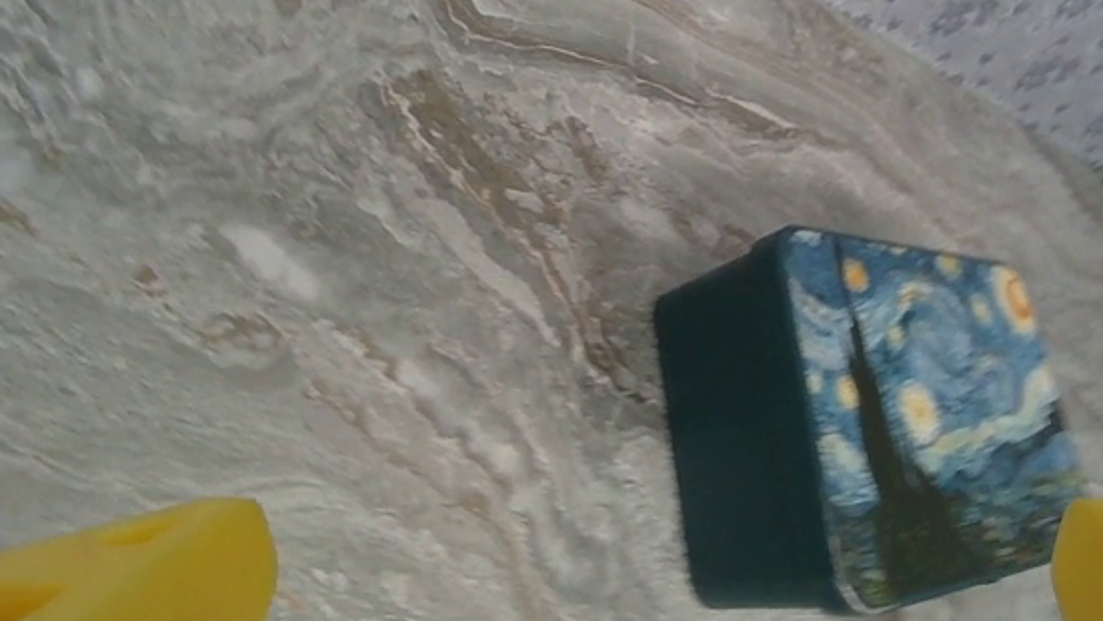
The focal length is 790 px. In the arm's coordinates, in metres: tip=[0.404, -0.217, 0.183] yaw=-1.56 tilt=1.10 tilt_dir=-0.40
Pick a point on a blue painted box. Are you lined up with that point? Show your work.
Blue painted box: at (873, 451)
Going straight down, the gripper lands at: (279, 614)
Offset right in the image ≈ 0.159 m
Offset up in the image ≈ 0.054 m
Image right, in the arm's axes = (cos(yaw), sin(yaw)) = (cos(-1.56), sin(-1.56)) = (0.011, -1.000)
Image up, in the arm's axes = (-sin(yaw), cos(yaw)) = (1.000, 0.011)
Move = offset right × image right + offset up × image up = 0.159 × (0.011, -1.000) + 0.054 × (1.000, 0.011) = (0.056, -0.158) m
New position = tip + move = (0.404, -0.217) + (0.056, -0.158) = (0.460, -0.375) m
Length of the move = √(0.056² + (-0.158)²) = 0.168 m
Lined up (within 0.02 m)? 0.168 ≥ 0.02, so no
